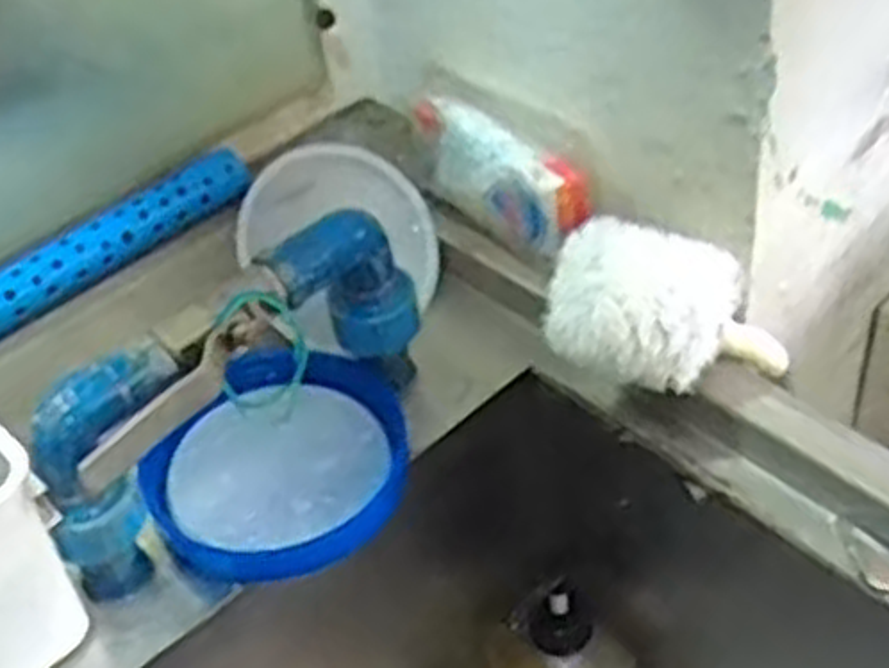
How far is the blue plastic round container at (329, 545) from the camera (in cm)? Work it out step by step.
Edge pixels: (137, 468), (408, 468)
Real span ≈ 12.5 cm
Span in the image = 408 - 137 = 271 px
Focal length ≈ 1240 px
Depth = focal length × real span / span in the image = 1240 × 12.5 / 271 = 57.2 cm
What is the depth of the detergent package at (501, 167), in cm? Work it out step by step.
Edge pixels: (412, 110), (590, 215)
Real span ≈ 10.7 cm
Span in the image = √((590 - 412)² + (215 - 110)²) = 207 px
Depth = focal length × real span / span in the image = 1240 × 10.7 / 207 = 64.1 cm
